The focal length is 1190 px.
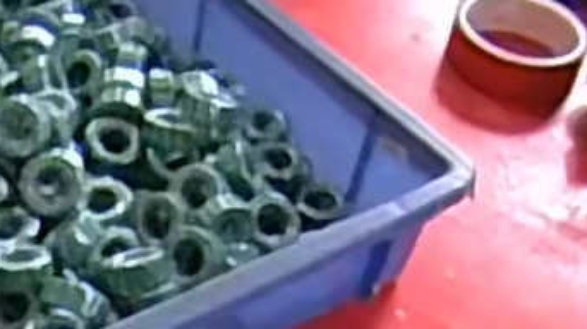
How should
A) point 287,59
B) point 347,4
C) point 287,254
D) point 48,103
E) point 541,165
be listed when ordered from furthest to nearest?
1. point 347,4
2. point 541,165
3. point 287,59
4. point 48,103
5. point 287,254

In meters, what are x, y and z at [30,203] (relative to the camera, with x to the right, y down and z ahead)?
(-0.128, 0.019, 0.573)

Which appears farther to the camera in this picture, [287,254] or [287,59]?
[287,59]

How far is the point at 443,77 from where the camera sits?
814 mm

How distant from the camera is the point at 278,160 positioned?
65.2 cm

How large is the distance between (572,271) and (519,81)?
189 mm

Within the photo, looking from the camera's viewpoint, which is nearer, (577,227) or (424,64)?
(577,227)

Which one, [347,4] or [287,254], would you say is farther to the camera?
[347,4]

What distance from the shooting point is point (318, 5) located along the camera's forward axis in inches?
33.66

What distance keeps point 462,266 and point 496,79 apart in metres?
0.20

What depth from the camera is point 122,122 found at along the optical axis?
2.077ft

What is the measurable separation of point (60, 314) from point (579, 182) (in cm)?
36.0

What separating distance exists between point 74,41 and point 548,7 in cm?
34.1

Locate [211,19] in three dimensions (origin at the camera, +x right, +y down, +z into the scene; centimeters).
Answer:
(-5.0, -8.9, 72.9)

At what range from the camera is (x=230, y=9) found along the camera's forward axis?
0.71 meters

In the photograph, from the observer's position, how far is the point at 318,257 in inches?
21.33

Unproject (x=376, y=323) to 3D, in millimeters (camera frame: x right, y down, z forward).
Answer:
(43, 82, 624)

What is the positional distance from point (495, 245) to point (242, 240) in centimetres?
16.1

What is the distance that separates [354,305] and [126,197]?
0.13 meters

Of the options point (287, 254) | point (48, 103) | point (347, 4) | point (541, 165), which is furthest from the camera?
point (347, 4)

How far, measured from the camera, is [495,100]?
2.671 ft

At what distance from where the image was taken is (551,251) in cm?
68.3

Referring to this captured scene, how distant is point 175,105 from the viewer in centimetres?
64.0
